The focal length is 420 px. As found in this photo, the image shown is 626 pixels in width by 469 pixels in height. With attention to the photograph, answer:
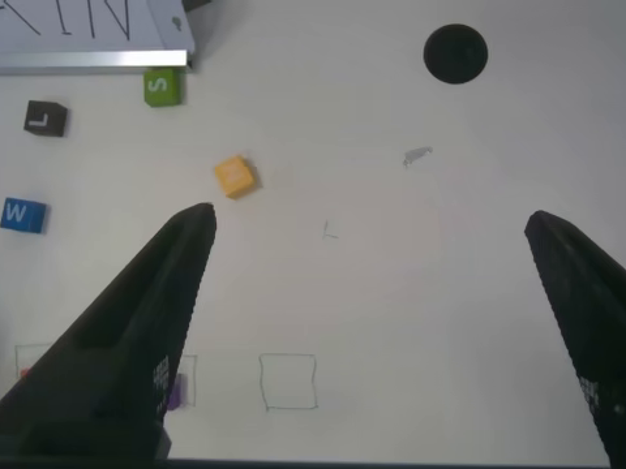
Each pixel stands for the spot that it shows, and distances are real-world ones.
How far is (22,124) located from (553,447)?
1.891ft

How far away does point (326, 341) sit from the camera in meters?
0.375

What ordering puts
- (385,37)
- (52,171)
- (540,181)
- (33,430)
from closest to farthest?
(33,430), (540,181), (385,37), (52,171)

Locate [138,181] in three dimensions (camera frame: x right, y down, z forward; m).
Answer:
(-0.164, -0.050, 0.412)

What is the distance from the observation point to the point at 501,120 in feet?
1.234

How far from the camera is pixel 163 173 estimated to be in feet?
1.344

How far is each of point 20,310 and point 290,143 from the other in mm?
300

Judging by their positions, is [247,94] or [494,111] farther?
[247,94]

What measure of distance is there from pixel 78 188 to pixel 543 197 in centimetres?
43.3

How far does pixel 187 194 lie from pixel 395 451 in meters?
0.297

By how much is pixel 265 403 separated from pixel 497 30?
401 mm

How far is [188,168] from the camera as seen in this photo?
407 millimetres

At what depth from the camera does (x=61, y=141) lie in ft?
1.400

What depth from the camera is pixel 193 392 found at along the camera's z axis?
384 mm

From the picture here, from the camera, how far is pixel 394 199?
381 mm

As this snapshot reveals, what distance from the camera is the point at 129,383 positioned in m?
0.079

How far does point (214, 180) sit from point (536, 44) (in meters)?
0.324

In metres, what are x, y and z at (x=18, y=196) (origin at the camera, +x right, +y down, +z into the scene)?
(-0.285, -0.037, 0.426)

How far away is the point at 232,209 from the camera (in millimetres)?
398

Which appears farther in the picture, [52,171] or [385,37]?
[52,171]

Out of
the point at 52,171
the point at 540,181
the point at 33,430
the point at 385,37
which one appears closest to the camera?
the point at 33,430

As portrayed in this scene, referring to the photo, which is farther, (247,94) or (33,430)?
(247,94)

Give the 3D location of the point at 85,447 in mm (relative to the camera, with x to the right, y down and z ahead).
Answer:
(-35, 33, 67)
